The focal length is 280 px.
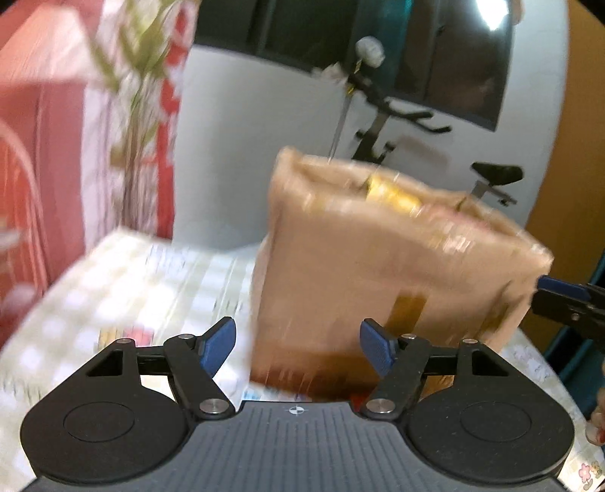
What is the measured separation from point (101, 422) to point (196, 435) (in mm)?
23

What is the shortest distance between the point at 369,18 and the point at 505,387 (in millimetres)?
2113

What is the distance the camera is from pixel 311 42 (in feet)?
4.240

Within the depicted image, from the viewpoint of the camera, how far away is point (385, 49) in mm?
1424

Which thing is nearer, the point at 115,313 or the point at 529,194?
the point at 115,313

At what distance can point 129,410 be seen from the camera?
5.1 cm

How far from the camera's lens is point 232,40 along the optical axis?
3.367ft

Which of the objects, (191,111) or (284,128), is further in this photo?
(284,128)

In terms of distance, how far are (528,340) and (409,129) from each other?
1.252 metres

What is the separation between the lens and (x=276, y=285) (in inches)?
8.23

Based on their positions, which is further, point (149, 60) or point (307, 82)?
point (307, 82)

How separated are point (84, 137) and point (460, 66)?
67.00 inches

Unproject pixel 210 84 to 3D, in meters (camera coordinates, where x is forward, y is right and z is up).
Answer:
(0.929, -0.342, 0.676)

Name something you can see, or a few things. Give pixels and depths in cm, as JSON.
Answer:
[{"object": "checked cloth", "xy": [125, 280], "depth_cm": 38.3}]

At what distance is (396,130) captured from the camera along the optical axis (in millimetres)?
1392

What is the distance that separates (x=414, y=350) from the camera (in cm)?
8.6

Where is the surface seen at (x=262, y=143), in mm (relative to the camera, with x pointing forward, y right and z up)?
(1276, -168, 537)

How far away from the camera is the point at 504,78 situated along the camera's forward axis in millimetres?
920
